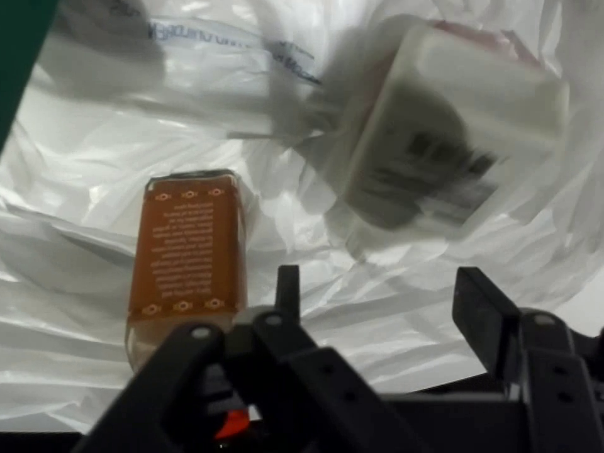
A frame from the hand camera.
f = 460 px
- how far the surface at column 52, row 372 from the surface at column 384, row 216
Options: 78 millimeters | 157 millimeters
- 157 millimeters
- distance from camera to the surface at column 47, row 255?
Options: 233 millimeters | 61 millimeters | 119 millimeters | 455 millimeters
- 233 millimeters
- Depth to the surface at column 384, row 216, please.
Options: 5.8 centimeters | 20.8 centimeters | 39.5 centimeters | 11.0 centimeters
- 20.8 centimeters
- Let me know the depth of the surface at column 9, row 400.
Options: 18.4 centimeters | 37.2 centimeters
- 18.4 centimeters
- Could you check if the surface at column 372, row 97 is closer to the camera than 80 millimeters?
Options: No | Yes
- No
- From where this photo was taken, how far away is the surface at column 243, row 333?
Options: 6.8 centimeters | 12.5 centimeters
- 12.5 centimeters
